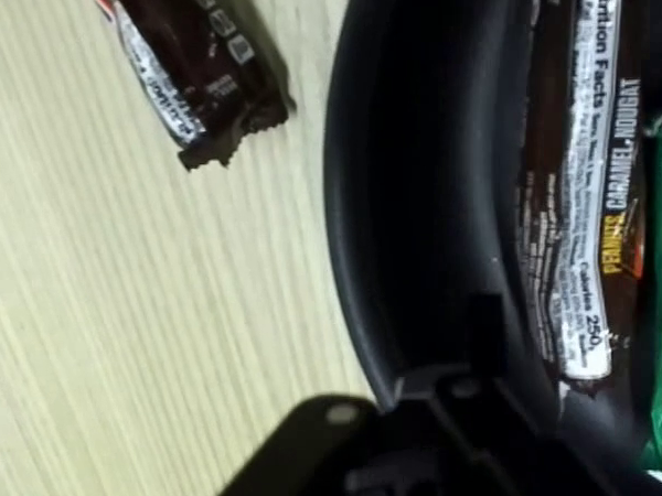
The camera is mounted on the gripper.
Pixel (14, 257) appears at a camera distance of 315 millimetres.
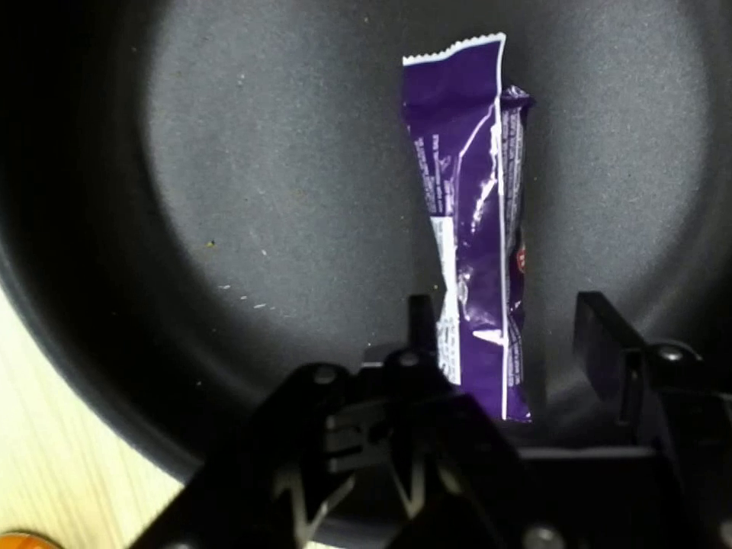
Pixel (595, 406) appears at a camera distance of 225 millimetres.
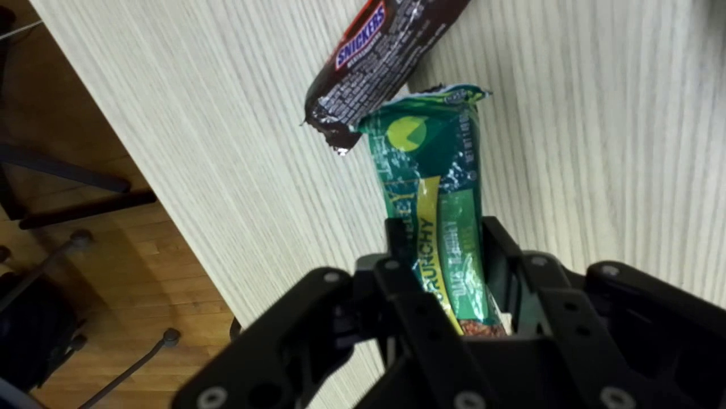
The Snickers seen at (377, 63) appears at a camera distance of 165 millimetres.
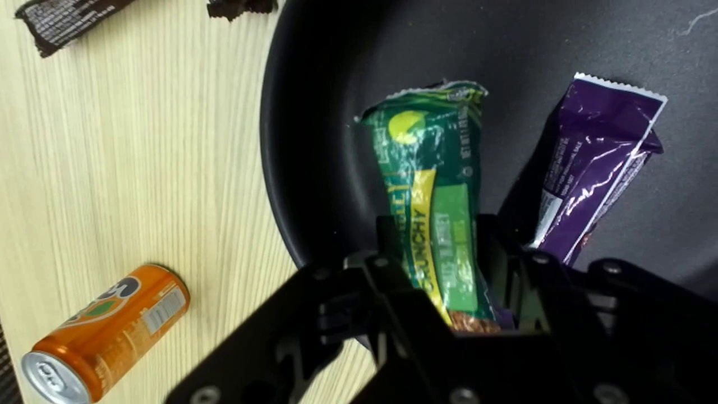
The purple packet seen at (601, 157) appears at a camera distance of 185 millimetres.
